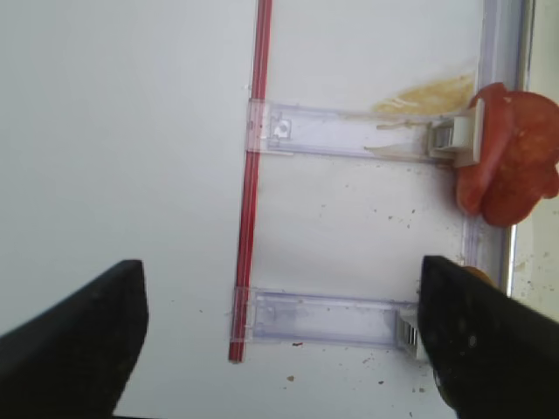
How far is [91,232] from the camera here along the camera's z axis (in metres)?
0.32

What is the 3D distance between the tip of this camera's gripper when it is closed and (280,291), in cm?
20.4

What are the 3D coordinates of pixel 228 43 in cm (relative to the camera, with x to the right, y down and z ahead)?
(-3.9, -10.8, 31.8)

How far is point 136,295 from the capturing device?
0.11m

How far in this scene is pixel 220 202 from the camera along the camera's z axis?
319 mm

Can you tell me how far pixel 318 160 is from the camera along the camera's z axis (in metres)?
0.32

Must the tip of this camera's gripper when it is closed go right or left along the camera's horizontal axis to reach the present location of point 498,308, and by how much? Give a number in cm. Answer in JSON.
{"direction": "right", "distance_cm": 4.3}

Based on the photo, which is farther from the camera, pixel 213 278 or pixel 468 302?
pixel 213 278

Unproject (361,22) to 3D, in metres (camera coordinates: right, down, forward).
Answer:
(0.059, -0.123, 0.317)

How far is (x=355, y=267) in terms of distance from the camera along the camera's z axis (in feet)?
1.05

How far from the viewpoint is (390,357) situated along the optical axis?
0.32m

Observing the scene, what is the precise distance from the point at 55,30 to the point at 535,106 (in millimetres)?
336

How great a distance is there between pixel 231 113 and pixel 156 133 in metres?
0.06

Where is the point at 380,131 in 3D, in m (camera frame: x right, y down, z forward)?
(0.074, -0.043, 0.318)

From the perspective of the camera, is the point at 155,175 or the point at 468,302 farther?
the point at 155,175

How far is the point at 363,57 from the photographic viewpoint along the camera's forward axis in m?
0.32

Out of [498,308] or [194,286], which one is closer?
[498,308]

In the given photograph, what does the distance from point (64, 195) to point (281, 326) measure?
0.19 meters

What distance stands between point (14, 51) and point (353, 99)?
0.831ft

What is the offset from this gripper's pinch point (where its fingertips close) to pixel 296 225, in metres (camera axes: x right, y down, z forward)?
(0.011, 0.000, 0.198)

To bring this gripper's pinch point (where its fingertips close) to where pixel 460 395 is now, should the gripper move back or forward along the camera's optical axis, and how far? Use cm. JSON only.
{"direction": "back", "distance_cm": 2.3}

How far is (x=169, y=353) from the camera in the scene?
0.32m

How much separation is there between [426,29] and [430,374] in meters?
0.25

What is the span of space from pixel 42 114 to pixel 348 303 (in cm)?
26.7

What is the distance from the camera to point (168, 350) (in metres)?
0.32
